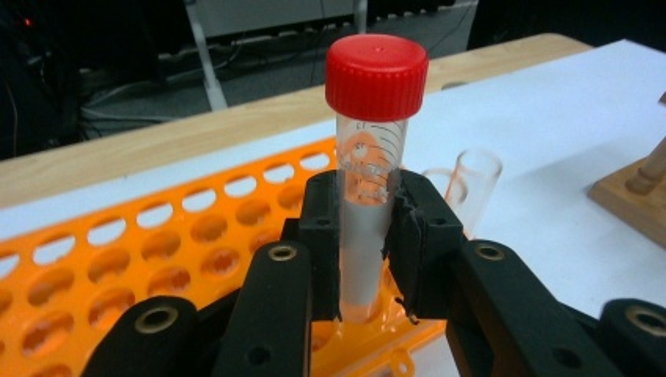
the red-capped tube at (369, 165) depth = 3.0 inches.
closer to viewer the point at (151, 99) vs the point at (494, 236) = The point at (494, 236).
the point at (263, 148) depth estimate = 11.3 inches.
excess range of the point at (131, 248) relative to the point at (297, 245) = 3.3 inches.
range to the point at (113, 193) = 9.8 inches.
